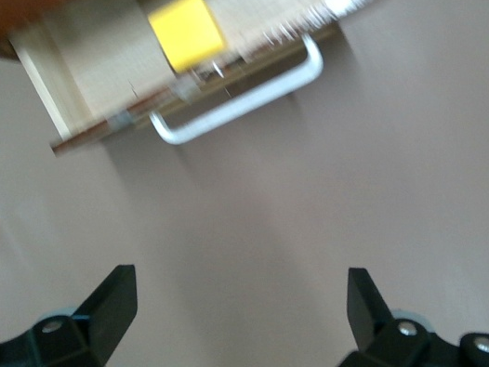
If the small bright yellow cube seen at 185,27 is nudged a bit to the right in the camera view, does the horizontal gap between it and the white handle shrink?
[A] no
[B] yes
[B]
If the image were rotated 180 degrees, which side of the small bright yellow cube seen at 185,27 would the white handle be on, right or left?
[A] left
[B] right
[A]
